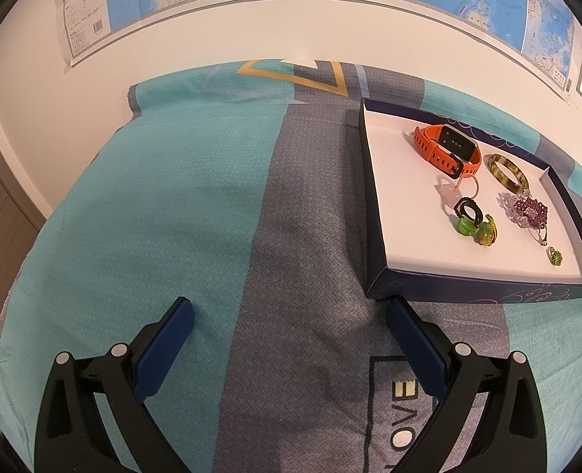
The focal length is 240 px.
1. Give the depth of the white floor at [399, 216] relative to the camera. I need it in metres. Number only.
0.142
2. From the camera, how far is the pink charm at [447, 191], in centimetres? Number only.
15.6
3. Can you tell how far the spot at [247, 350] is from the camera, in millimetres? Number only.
100
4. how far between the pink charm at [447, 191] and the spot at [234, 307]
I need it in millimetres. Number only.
173
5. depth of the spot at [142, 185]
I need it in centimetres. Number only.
16.8
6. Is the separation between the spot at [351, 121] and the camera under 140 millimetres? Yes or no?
no
